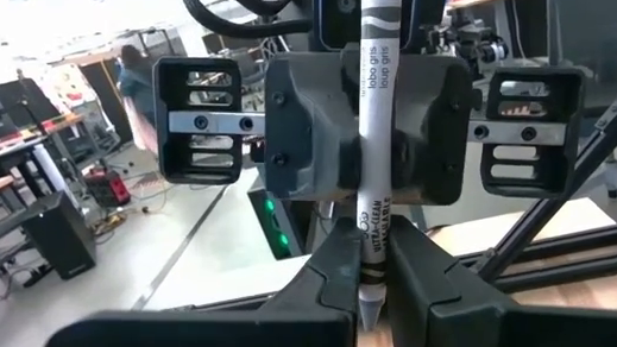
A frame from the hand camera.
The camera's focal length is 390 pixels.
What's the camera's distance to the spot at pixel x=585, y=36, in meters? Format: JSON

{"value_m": 1.83}

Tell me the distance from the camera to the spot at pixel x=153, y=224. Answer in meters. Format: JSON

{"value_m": 3.78}

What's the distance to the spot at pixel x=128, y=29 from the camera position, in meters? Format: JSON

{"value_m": 4.79}

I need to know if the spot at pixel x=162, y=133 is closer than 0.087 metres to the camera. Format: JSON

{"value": false}

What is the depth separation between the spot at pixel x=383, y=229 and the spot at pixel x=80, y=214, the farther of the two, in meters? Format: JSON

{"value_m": 3.49}

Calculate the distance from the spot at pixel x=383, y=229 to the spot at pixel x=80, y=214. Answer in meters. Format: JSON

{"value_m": 4.07}

